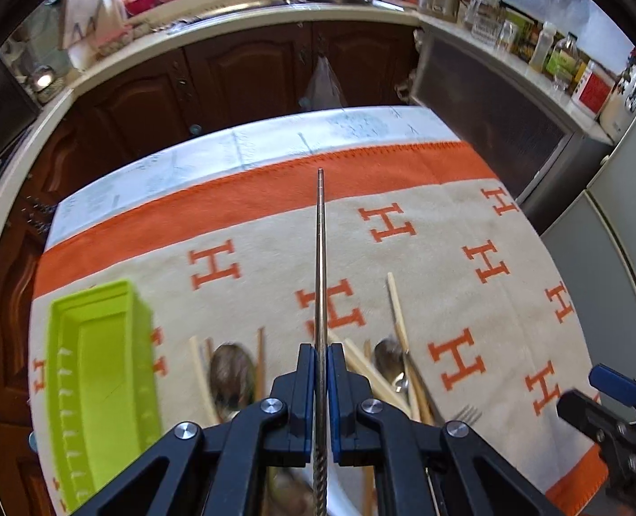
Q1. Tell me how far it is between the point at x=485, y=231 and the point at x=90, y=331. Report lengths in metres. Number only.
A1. 0.457

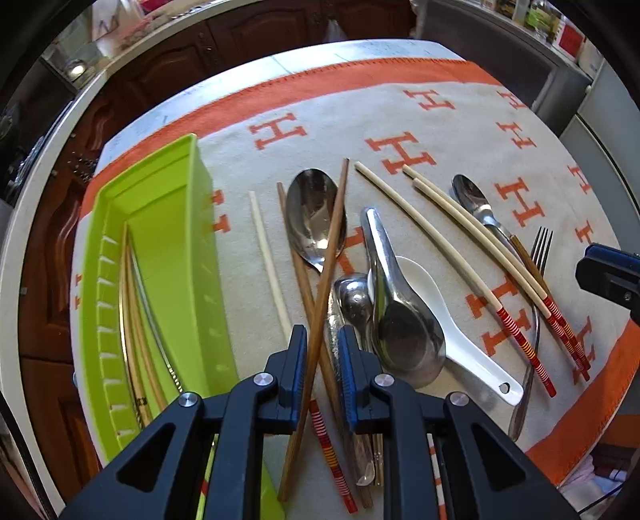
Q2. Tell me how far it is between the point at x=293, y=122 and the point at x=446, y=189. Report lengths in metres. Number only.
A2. 0.151

